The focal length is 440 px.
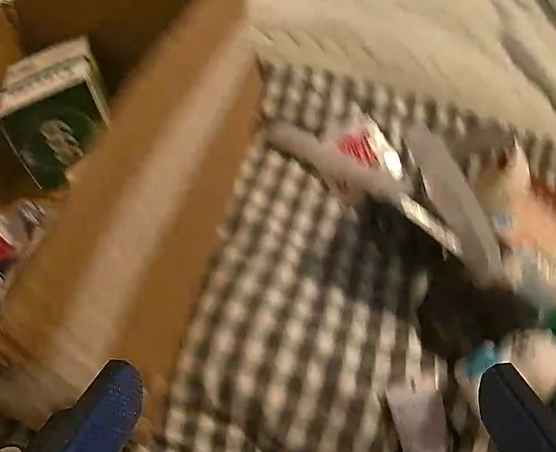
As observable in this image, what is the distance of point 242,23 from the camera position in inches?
10.15

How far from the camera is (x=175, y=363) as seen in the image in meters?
0.238

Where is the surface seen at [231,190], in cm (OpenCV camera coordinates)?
(-3.4, -2.6, 31.7)

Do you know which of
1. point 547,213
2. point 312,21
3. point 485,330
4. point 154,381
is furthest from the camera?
point 312,21

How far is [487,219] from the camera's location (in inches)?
11.23

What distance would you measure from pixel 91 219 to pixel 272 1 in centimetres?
41.2

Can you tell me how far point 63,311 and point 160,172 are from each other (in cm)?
7.8

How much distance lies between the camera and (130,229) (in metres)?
0.161

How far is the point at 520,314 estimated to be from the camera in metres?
0.231

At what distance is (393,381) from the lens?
0.234 meters

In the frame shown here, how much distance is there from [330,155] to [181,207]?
167 millimetres

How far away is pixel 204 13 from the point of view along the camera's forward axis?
0.204m

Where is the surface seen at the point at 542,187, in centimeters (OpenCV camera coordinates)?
(20.8, -3.2, 30.1)

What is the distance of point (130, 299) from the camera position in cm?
16.5

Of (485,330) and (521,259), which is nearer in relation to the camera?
(485,330)

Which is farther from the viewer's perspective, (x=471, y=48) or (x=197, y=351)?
(x=471, y=48)

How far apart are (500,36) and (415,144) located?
0.233 meters
